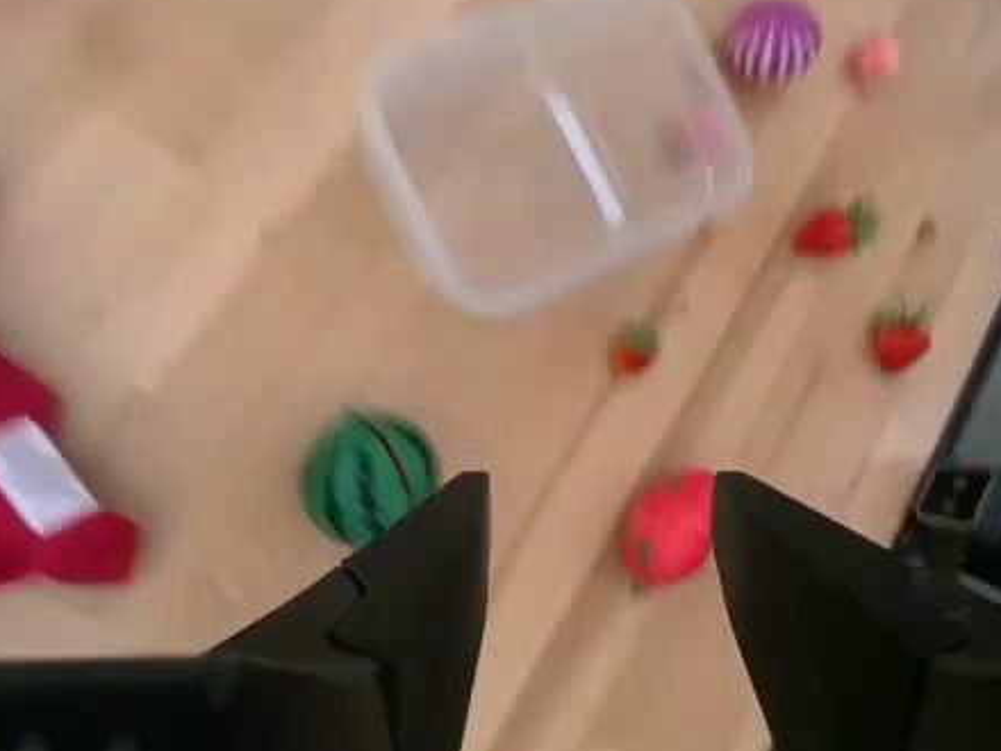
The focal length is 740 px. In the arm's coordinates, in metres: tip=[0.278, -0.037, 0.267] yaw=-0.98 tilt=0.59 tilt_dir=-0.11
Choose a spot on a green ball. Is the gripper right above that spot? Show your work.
Green ball: at (367, 476)
Going straight down, the gripper lands at: (357, 473)
Error right in the picture: about 0.004 m
Error up in the picture: about -0.001 m
Picture right, in the arm's axes = (cos(yaw), sin(yaw)) = (cos(-0.98), sin(-0.98)) = (0.557, -0.830)
Picture up, in the arm's axes = (-sin(yaw), cos(yaw)) = (0.830, 0.557)
Move = error right * picture right + error up * picture up = 0.004 * (0.557, -0.830) + (-0.001) * (0.830, 0.557) = (0.001, -0.004) m
New position = tip + move = (0.278, -0.037) + (0.001, -0.004) = (0.279, -0.041) m
Length of the move = sqrt(0.001^2 + (-0.004)^2) = 0.004 m
Lined up (within 0.02 m)? 0.004 < 0.02, so yes
